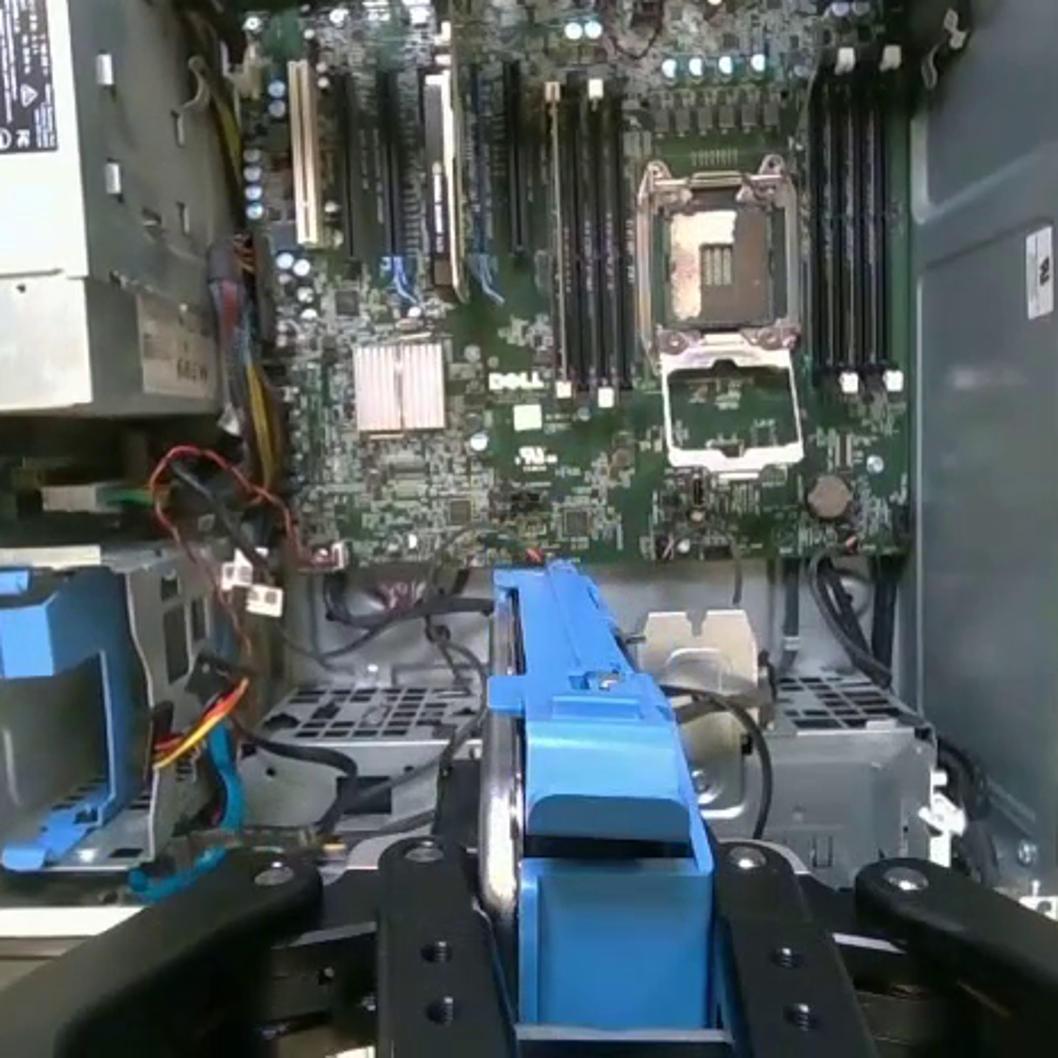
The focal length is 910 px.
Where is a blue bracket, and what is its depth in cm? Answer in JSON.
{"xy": [613, 920], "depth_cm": 10.1}
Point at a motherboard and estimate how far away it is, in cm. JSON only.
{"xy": [576, 217], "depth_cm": 43.6}
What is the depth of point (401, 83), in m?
0.439
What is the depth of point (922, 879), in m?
0.110
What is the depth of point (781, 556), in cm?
45.5
